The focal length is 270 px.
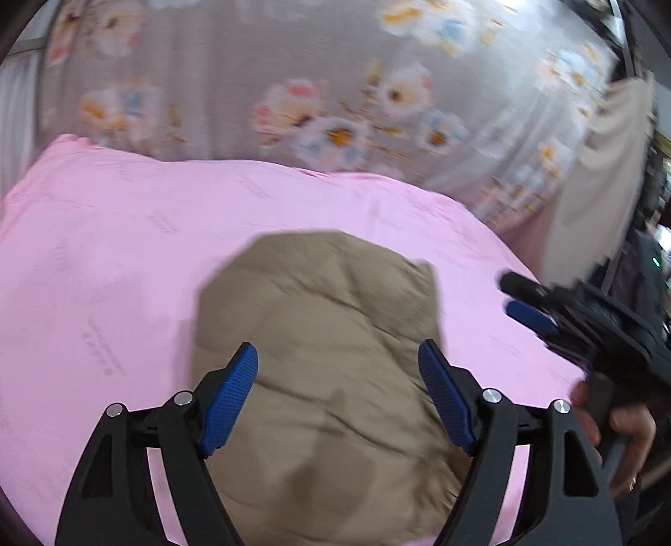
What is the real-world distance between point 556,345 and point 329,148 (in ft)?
2.329

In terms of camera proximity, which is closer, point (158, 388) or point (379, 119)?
point (158, 388)

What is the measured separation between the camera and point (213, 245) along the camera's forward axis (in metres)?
0.432

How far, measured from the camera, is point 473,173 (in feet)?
2.590

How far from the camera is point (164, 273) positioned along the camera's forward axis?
35.0cm

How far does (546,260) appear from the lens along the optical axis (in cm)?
85.1

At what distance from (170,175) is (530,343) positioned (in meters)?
0.961

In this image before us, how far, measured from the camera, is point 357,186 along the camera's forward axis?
75.7cm

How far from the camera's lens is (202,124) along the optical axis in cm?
54.3

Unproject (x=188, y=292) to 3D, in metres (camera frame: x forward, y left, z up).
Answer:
(0.341, 0.213, -0.029)

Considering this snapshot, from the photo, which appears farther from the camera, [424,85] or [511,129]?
[511,129]

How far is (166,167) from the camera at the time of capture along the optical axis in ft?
1.773

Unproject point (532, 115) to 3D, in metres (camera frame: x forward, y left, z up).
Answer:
(0.605, -0.688, 0.550)

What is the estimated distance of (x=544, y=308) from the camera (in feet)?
0.440

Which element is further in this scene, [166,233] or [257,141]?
[257,141]

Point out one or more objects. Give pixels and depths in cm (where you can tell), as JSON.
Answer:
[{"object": "pink sheet", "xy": [100, 260]}, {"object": "tan quilted puffer jacket", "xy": [320, 337], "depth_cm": 20.3}]

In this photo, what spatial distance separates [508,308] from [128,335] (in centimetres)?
43.4

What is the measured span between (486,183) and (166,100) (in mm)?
1046
